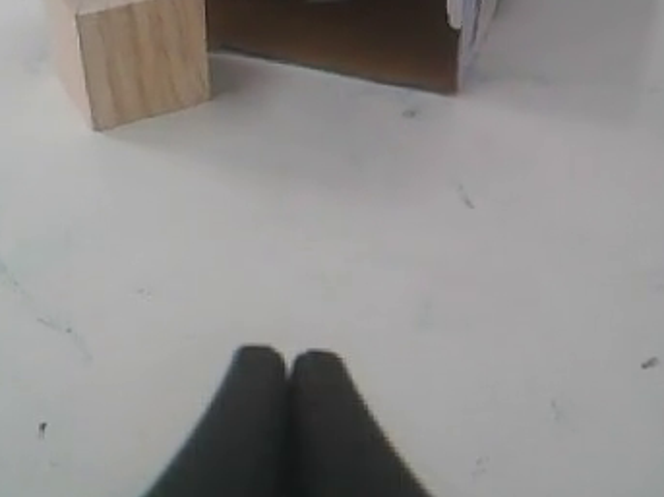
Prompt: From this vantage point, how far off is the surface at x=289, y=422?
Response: roughly 3.9 inches

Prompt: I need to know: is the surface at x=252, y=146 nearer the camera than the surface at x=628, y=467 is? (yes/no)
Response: no

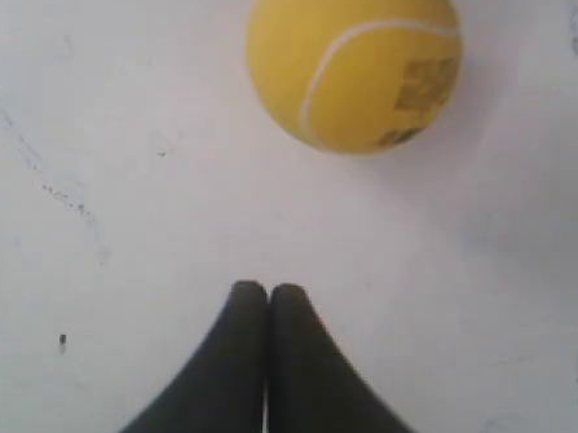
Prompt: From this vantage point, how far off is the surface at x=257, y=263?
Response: roughly 8.2 inches

